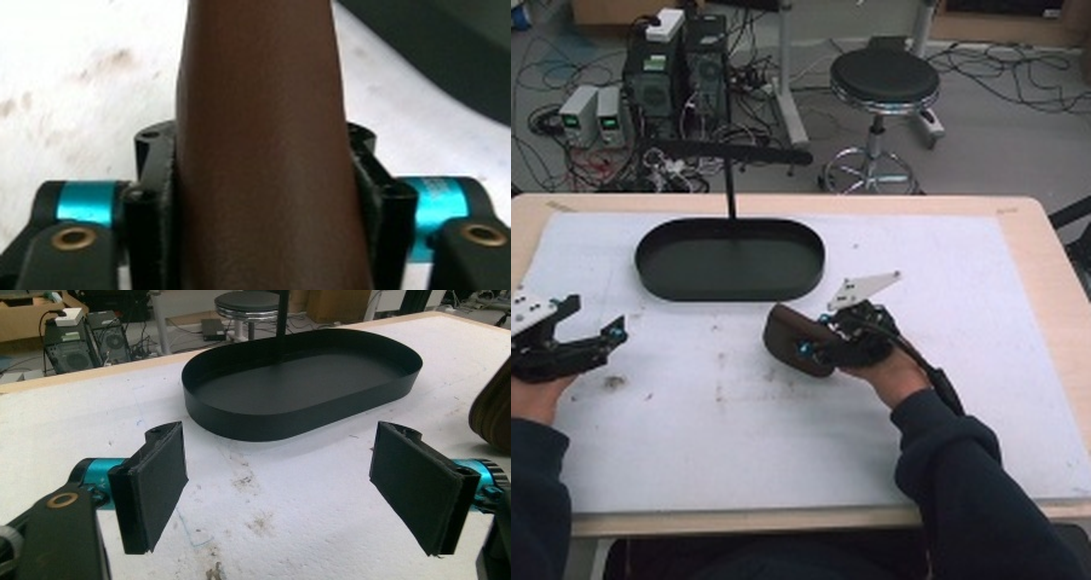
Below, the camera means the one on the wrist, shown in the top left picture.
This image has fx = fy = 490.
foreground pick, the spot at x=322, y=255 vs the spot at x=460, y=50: the spot at x=322, y=255
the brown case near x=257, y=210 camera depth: 3 inches
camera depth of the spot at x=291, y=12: 4 inches
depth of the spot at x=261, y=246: 3 inches
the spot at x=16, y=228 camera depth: 6 inches
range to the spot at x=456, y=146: 7 inches
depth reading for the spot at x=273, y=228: 3 inches
